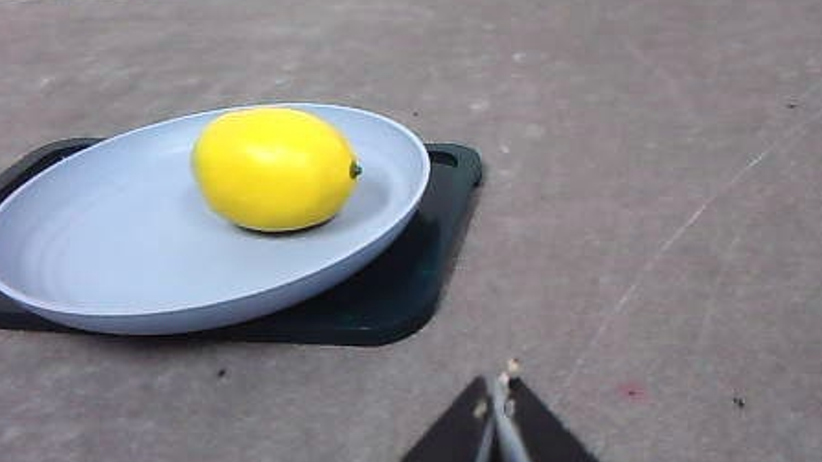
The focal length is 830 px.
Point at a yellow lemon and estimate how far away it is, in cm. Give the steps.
Location: (274, 168)
Edges: (194, 170), (359, 170)
Size in pixels = 359 − 194 = 165 px
True size ≈ 7.3 cm
Distance from the camera = focal length × true size / size in pixels = 830 × 7.3 / 165 = 36.7 cm
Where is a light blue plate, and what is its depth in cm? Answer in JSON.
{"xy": [96, 260], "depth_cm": 38.3}
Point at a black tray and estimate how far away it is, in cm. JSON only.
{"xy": [409, 282], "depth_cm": 36.1}
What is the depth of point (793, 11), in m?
0.63
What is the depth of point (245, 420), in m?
0.31
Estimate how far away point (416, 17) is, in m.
0.69
